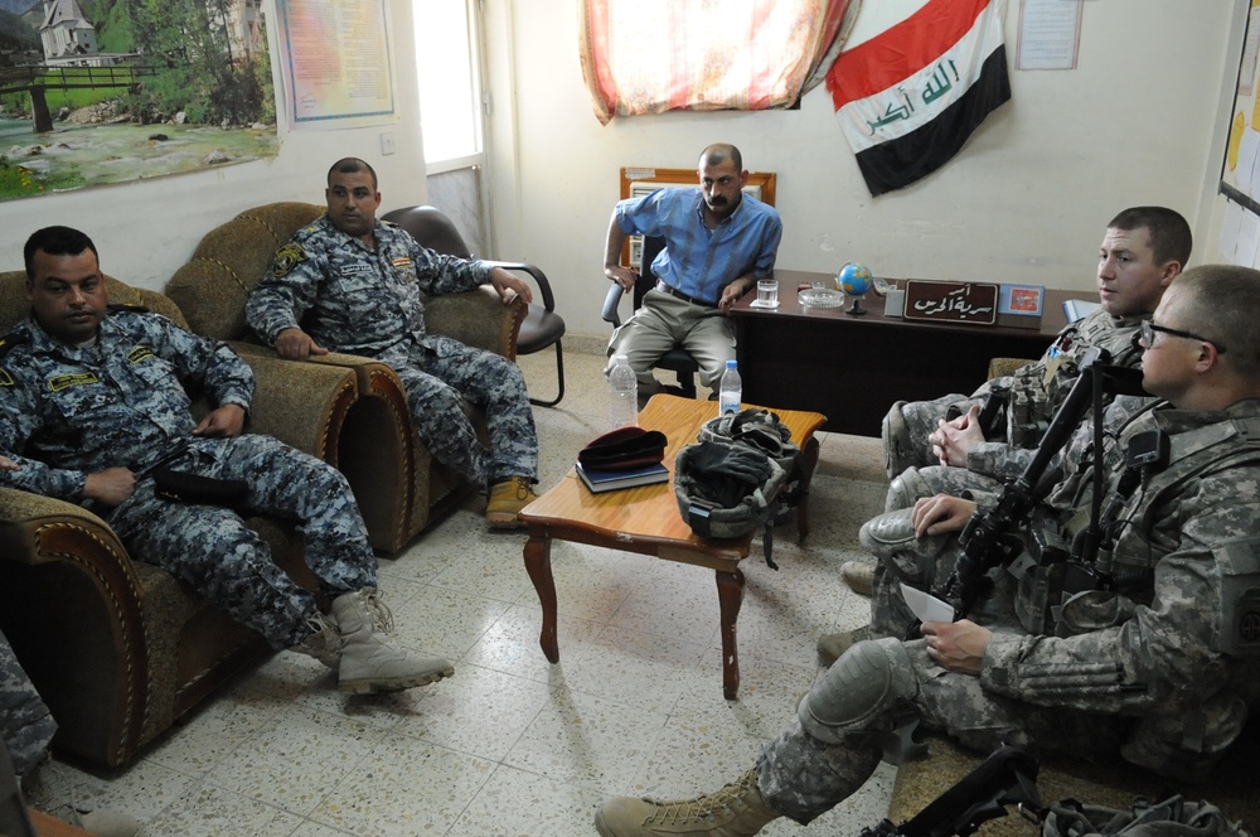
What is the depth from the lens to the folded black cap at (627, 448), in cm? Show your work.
Opposite edges: (580, 450), (667, 445)
Real size across the line of sight ≈ 23.6 cm
Size in the image = √((667 − 580)² + (450 − 445)²) = 87 px
Focal length ≈ 930 px
Distance = focal length × real size ÷ size in the image = 930 × 23.6 ÷ 87 = 252.3 cm
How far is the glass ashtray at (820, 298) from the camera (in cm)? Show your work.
Opposite edges: (797, 298), (844, 298)
Real size across the line of sight ≈ 16.9 cm
Size in the image = 844 − 797 = 47 px
Distance = focal length × real size ÷ size in the image = 930 × 16.9 ÷ 47 = 334.4 cm
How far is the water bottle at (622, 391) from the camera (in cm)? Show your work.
Opposite edges: (620, 355), (625, 426)
Real size across the line of sight ≈ 27.8 cm
Size in the image = √((625 − 620)² + (426 − 355)²) = 71 px
Distance = focal length × real size ÷ size in the image = 930 × 27.8 ÷ 71 = 364.1 cm
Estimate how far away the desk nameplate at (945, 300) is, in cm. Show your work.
Opposite edges: (904, 299), (997, 305)
Real size across the line of sight ≈ 31.1 cm
Size in the image = √((997 − 904)² + (305 − 299)²) = 93 px
Distance = focal length × real size ÷ size in the image = 930 × 31.1 ÷ 93 = 311.0 cm
